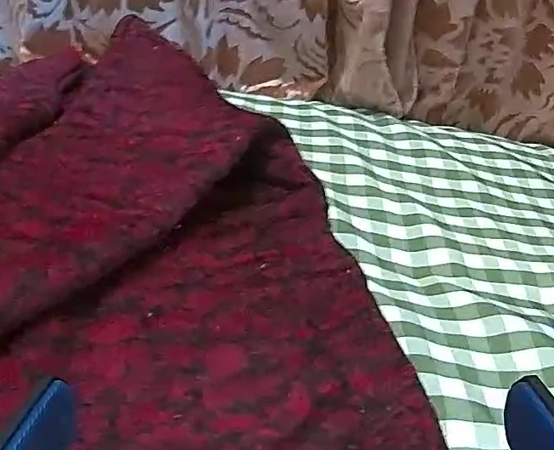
Point (252, 194) sits 14.6 inches from the camera.
As far as I can tell, point (182, 386) is 8.5 inches from the camera.
Point (102, 329) sits 9.3 inches from the camera.
Seen from the camera, point (136, 223) lies at a depth of 11.1 inches.
The estimated distance from point (102, 329) to point (182, 386) is 2.0 inches.
Measured from the camera, point (318, 14) is 21.5 inches away.
The estimated distance from point (318, 14) to point (136, 223) is 14.7 inches.
The camera is separated from point (288, 3) by 21.8 inches.
